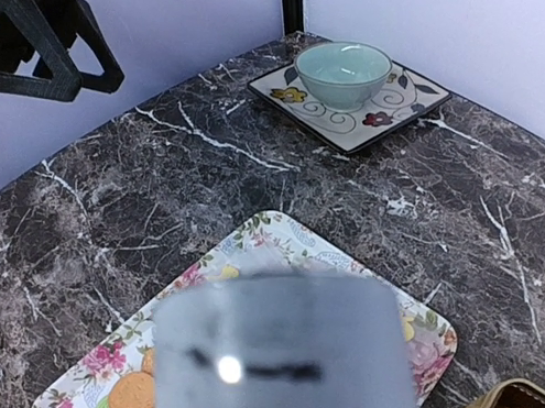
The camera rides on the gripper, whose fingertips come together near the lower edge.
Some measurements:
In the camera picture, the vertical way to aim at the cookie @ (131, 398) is down.
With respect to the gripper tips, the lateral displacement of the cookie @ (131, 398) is 5in left.
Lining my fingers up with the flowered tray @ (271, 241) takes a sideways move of 1in left.
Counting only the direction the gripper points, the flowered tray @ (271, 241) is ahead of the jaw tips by 9in.
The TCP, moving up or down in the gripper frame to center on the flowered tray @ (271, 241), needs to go 4in down.
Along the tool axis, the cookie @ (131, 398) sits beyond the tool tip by 3in.
